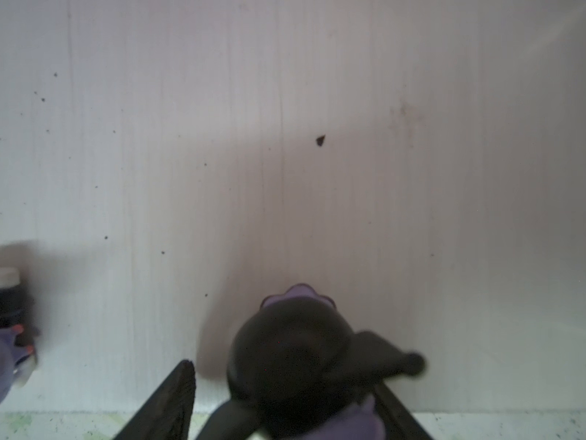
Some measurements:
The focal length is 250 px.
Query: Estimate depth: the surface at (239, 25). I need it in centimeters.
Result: The surface at (239, 25) sits about 10.2 centimeters away.
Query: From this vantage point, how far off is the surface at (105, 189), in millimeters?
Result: Around 96 millimeters.
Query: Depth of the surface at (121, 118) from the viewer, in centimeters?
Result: The camera is 9.8 centimeters from the surface at (121, 118).
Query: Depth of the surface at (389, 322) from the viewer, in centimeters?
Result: It's about 10.1 centimeters away.
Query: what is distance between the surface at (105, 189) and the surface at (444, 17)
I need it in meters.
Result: 0.150 meters
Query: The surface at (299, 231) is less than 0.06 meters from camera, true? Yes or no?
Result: No
